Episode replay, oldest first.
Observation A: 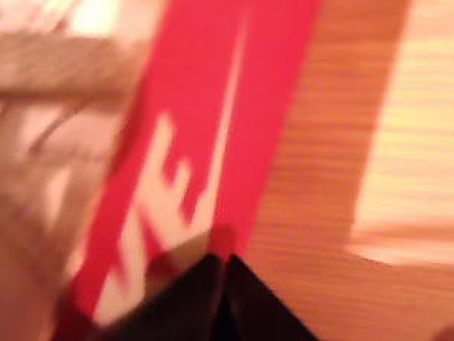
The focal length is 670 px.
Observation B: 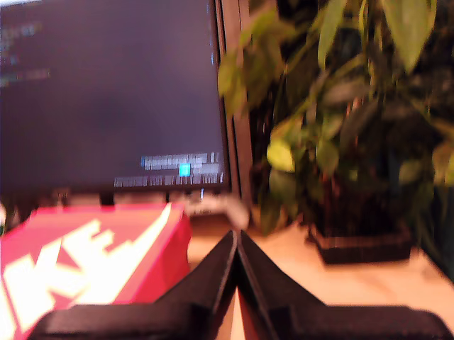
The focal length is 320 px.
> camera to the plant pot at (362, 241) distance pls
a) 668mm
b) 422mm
b
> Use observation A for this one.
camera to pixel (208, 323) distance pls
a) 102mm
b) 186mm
a
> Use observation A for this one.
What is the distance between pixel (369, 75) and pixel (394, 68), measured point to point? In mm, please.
6mm
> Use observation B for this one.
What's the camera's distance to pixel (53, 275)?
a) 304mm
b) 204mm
a
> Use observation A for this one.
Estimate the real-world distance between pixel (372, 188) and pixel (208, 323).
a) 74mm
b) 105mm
a
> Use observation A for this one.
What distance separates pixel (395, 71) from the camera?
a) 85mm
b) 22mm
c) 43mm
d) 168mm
d
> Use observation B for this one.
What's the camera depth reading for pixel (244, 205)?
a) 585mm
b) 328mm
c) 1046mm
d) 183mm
a
